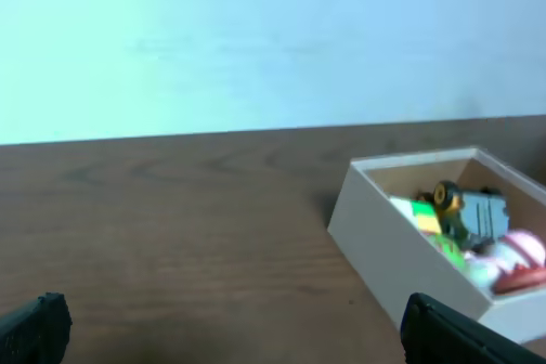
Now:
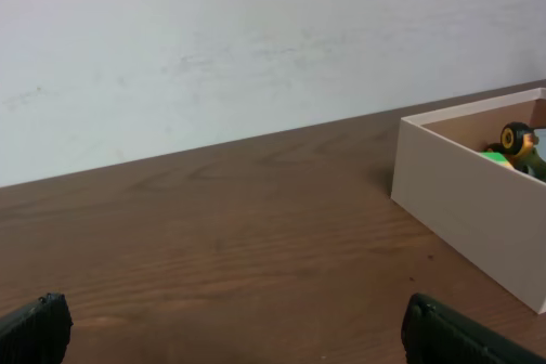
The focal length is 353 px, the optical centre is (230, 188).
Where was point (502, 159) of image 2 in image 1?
[430, 213]
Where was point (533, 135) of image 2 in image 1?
[461, 199]
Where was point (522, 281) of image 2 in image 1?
hidden
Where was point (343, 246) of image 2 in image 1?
[275, 279]
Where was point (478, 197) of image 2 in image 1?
[404, 260]
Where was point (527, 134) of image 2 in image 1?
[456, 197]
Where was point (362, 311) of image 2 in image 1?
[282, 355]
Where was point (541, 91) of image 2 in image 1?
[474, 152]
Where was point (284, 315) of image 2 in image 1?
[207, 354]
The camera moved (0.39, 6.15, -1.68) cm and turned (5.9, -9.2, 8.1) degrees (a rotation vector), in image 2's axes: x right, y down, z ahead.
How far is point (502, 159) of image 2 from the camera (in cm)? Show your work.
In image 1: (430, 213)
Lens distortion: small
With the camera's turn undone = (430, 213) rotated by (-5.9, 9.2, -8.1) degrees = (520, 218)
Disparity in y = 218 - 159 = 59 px
Pixels from centre = 218 - 188 = 30 px
Depth = (focal length * move down - pixels from centre * move ahead) / disparity = (353 * 6.15 - 30 * (-1.68)) / 59 = (2170.95 - (-50.4)) / 59 = 2221.35 / 59 = 37.6 cm
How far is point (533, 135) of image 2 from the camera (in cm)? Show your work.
In image 1: (461, 199)
Lens distortion: small
With the camera's turn undone = (461, 199) rotated by (-5.9, 9.2, -8.1) degrees = (555, 198)
Disparity in y = 198 - 135 = 63 px
Pixels from centre = 198 - 188 = 10 px
Depth = (focal length * move down - pixels from centre * move ahead) / disparity = (353 * 6.15 - 10 * (-1.68)) / 63 = (2170.95 - (-16.8)) / 63 = 2187.75 / 63 = 34.7 cm
